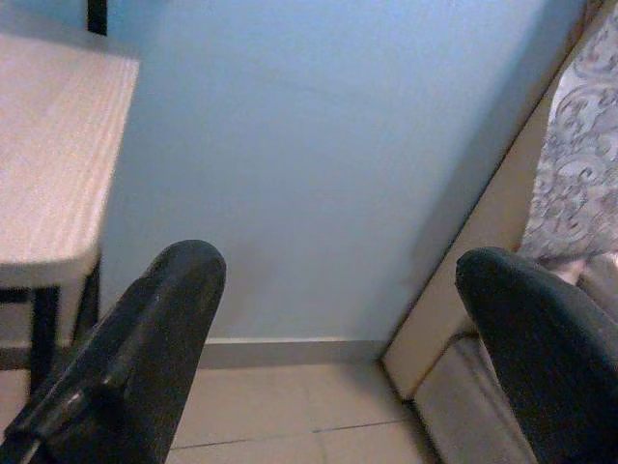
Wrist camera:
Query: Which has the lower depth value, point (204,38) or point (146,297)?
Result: Point (146,297).
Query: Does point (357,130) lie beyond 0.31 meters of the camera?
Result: Yes.
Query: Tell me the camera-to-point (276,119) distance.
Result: 0.591 meters.
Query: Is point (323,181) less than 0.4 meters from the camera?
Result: No.
